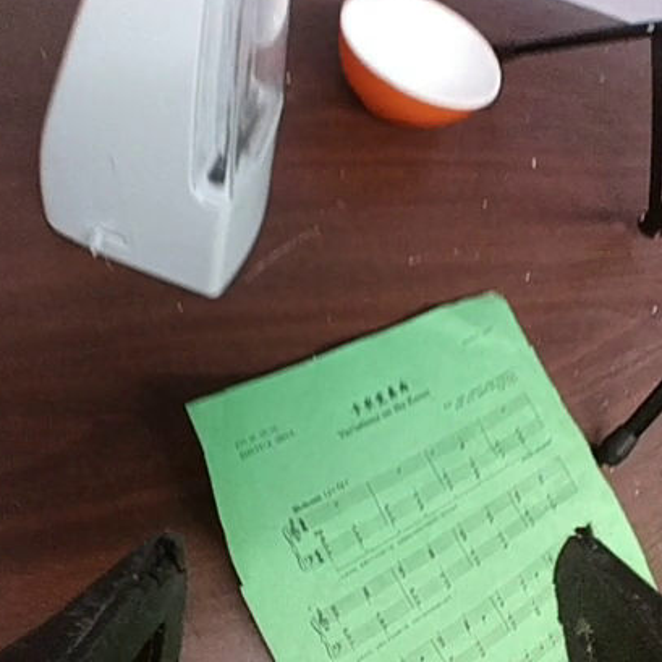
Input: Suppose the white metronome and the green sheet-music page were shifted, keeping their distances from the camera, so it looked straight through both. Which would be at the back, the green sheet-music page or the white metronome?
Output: the green sheet-music page
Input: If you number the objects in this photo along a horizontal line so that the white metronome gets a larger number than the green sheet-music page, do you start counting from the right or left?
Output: right
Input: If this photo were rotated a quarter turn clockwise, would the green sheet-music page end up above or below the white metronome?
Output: below
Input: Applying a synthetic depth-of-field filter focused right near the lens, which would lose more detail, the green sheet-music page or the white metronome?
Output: the green sheet-music page
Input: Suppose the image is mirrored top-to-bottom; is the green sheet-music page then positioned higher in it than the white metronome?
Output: yes
